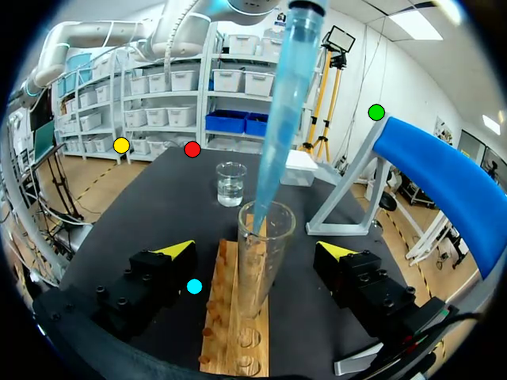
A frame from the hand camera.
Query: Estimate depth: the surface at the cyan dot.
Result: 20 centimetres
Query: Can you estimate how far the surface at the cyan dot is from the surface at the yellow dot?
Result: 275 centimetres
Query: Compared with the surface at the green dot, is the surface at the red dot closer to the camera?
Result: Yes
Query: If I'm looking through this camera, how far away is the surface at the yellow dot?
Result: 192 centimetres
